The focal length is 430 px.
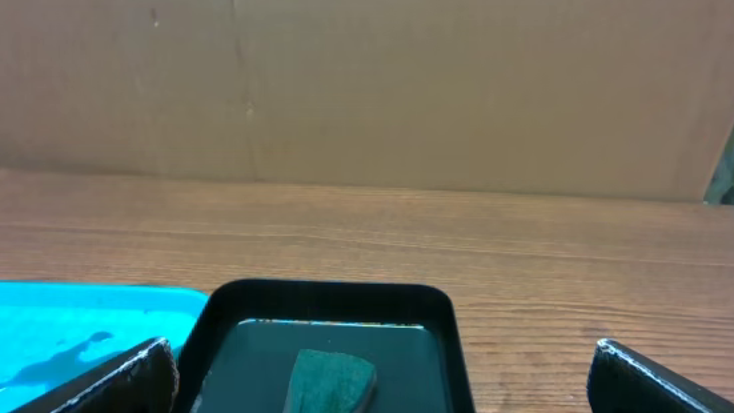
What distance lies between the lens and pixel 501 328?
1.214ft

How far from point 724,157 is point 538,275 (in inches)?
14.94

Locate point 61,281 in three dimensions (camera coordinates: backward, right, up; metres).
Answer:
(-0.415, -0.289, -0.071)

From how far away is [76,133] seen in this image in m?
0.62

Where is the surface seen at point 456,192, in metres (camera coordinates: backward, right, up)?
(-0.625, 0.130, 0.020)

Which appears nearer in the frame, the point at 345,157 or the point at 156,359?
the point at 156,359

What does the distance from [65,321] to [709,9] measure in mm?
737

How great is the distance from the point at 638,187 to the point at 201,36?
62.6cm

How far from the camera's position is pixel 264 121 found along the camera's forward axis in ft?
1.93

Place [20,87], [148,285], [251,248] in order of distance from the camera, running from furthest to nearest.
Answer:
1. [20,87]
2. [251,248]
3. [148,285]

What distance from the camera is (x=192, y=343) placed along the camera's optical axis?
302mm

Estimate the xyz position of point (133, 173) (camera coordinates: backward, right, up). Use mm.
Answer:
(-648, -345, 49)

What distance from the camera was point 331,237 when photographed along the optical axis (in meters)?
0.50

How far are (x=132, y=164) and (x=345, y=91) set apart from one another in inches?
13.30

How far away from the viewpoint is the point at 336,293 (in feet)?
1.17

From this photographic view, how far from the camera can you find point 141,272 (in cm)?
43.3

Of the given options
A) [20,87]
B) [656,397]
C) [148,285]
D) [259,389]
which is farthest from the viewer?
[20,87]

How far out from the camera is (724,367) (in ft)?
1.09

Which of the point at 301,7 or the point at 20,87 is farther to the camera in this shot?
the point at 20,87

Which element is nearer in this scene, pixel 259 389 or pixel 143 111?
pixel 259 389

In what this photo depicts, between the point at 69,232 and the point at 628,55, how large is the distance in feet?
2.28

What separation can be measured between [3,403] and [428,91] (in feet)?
1.64

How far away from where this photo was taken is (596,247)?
494mm
